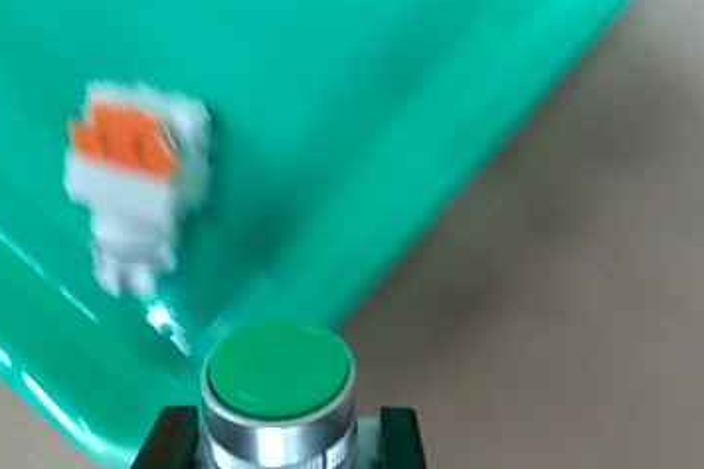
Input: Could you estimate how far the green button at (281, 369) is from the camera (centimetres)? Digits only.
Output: 13.6
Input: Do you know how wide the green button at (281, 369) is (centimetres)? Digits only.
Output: 2.5
